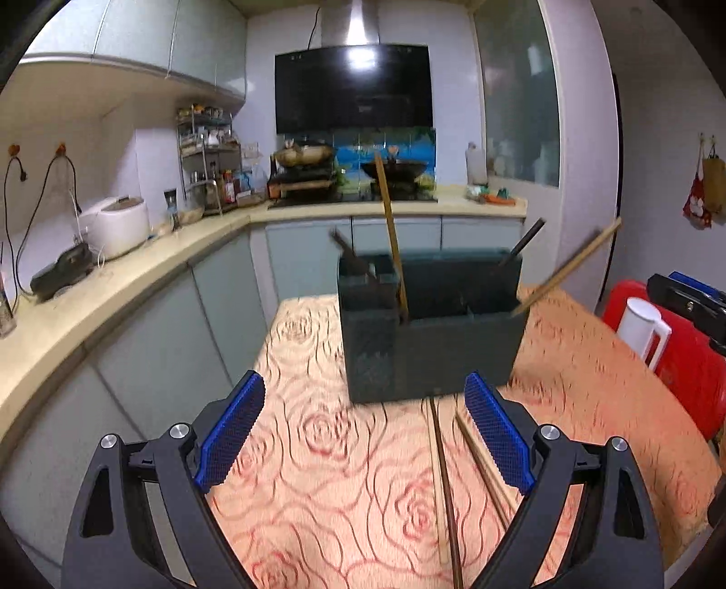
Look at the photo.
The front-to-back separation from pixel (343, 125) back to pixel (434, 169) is 7.8 in.
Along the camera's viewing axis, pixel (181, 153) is 39.4 in out.
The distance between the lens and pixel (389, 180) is 47.1 in.
